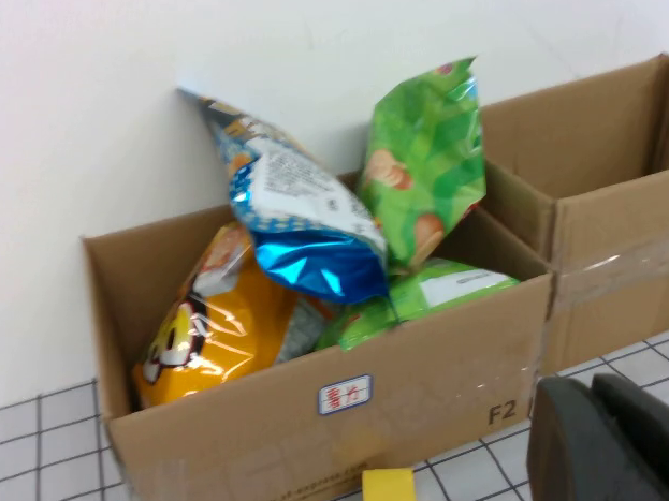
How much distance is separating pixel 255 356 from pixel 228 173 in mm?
130

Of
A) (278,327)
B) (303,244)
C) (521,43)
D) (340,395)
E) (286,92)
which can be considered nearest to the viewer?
(303,244)

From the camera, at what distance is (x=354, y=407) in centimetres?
43.1

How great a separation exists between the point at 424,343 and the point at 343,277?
83mm

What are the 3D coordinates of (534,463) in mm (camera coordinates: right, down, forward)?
(34, 37, 112)

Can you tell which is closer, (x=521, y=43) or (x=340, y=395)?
(x=340, y=395)

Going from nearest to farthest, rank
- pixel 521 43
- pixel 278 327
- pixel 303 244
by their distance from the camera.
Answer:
pixel 303 244 → pixel 278 327 → pixel 521 43

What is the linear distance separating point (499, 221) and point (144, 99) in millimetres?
289

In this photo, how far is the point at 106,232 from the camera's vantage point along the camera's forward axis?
1.759 ft

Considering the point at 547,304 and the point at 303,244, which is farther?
the point at 547,304

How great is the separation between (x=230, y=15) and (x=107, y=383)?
0.276 metres

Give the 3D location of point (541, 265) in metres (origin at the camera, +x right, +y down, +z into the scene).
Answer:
(0.145, 0.011, 0.457)

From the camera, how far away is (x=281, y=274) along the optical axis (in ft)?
1.194

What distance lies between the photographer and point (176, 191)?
1.772ft

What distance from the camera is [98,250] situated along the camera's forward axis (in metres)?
0.526

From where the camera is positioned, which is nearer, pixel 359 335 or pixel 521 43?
pixel 359 335

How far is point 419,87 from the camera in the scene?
48.7 centimetres

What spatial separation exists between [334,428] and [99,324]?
0.178 m

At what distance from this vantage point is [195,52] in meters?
0.488

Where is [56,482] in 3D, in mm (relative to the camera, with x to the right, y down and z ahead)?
(-220, 184, 514)

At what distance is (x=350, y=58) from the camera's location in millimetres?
537

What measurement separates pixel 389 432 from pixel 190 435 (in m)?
0.148

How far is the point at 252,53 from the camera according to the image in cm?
50.4
